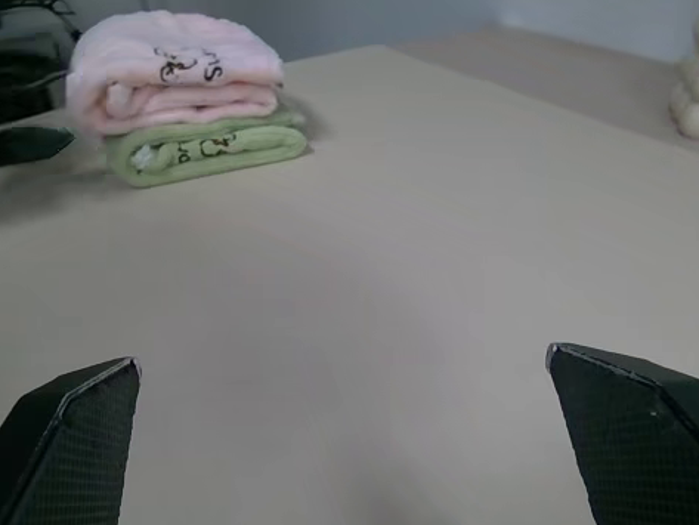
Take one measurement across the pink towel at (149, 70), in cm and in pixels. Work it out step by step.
True size: about 15.5 cm
Endpoints: (67, 81), (275, 54)
Apparent size = sqrt((275 - 67)^2 + (81 - 54)^2) = 210 px
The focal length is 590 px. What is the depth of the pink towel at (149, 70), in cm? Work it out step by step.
Depth = focal length * true size / apparent size = 590 * 15.5 / 210 = 43.5 cm
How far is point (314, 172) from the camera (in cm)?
45.4
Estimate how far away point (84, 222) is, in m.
0.411
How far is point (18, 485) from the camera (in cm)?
6.1
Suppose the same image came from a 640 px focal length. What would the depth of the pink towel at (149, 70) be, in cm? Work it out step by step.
Depth = focal length * true size / apparent size = 640 * 15.5 / 210 = 47.2 cm
